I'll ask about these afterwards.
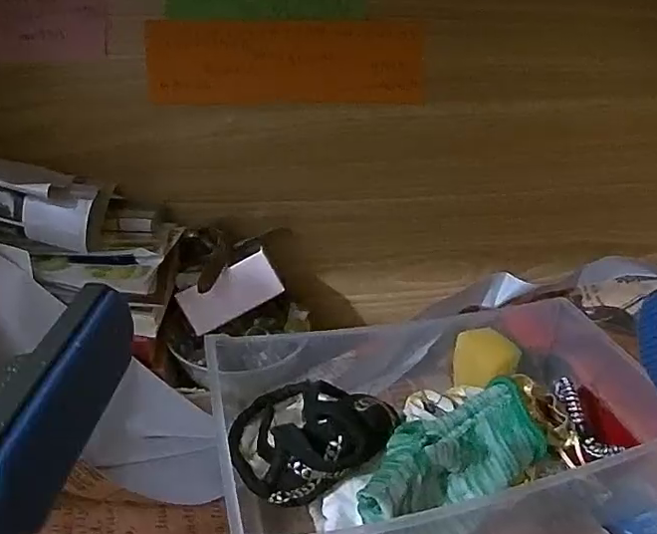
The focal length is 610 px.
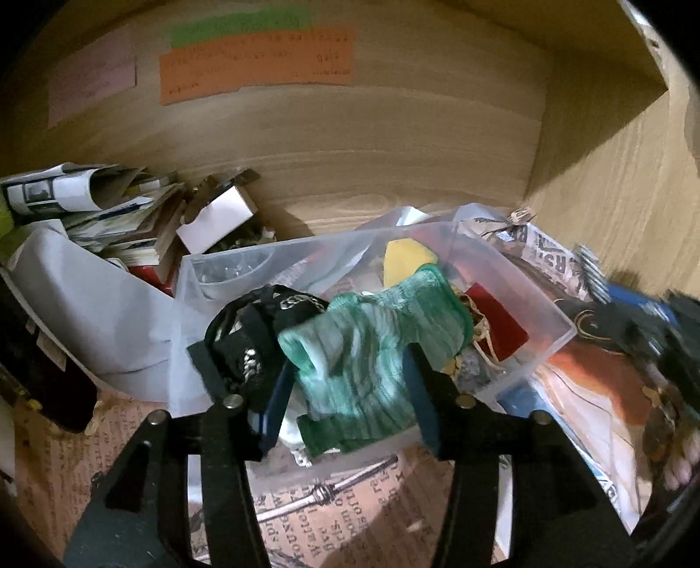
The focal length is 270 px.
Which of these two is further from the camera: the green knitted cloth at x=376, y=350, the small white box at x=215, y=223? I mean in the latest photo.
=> small white box
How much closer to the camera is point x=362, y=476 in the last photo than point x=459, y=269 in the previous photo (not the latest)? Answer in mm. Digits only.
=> 385
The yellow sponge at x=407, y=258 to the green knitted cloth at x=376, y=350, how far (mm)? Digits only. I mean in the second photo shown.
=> 110
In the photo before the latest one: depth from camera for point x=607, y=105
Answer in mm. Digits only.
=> 467
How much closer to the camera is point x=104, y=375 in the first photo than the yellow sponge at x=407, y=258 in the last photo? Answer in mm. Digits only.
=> 109
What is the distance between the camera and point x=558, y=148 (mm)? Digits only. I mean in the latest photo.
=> 277
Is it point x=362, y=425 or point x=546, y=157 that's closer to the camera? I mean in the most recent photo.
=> point x=362, y=425
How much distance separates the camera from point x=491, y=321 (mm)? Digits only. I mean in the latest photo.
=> 206
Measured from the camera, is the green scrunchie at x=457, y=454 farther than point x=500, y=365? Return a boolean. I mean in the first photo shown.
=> false
